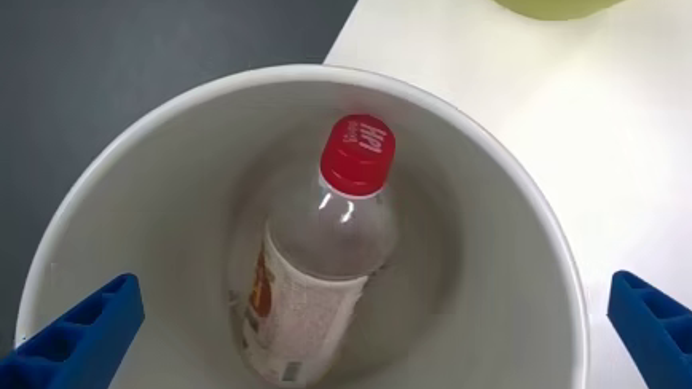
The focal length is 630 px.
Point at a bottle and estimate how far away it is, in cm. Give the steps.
Location: (318, 249)
Endpoints: (266, 219), (370, 274)
Size in pixels = √((370 - 266)² + (274 - 219)²) = 118 px
Actual size ≈ 6.0 cm
Distance from the camera = focal length × actual size / size in pixels = 630 × 6.0 / 118 = 32.0 cm
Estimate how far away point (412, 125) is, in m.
0.28
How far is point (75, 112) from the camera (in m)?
1.15
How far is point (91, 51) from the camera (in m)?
1.16
